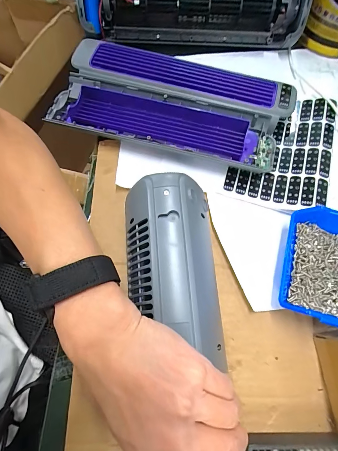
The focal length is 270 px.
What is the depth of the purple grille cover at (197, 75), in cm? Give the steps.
Endpoints: (73, 54), (296, 104)
Real span: about 29.4 cm
Span in pixels = sqrt((296 - 73)^2 + (104 - 54)^2) = 229 px
Distance from the camera = focal length * real span / span in pixels = 270 * 29.4 / 229 = 34.7 cm
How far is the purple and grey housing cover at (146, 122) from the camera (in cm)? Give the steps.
Endpoints: (55, 98), (274, 151)
Real span: about 28.4 cm
Span in pixels = sqrt((274 - 55)^2 + (151 - 98)^2) = 225 px
Distance from the camera = focal length * real span / span in pixels = 270 * 28.4 / 225 = 34.1 cm
